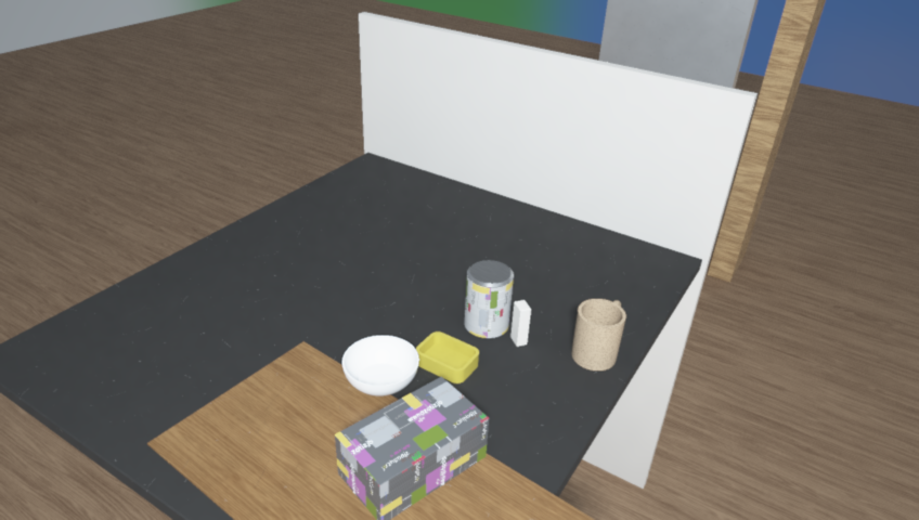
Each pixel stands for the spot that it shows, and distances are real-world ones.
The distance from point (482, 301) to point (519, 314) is 0.06 metres.
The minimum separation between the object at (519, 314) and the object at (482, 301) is 0.01 metres.
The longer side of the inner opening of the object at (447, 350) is 0.08 metres.
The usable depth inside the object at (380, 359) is 0.04 metres.
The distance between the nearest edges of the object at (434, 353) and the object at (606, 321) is 0.15 metres.
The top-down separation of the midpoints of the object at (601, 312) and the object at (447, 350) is 0.24 metres.
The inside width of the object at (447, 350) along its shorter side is 0.05 metres.
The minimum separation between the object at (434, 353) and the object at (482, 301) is 0.05 metres.
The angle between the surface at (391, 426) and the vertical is 90°.
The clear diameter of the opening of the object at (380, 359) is 0.11 metres.
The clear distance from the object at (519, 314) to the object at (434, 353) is 0.08 metres.
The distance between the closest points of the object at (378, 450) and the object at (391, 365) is 0.05 metres.
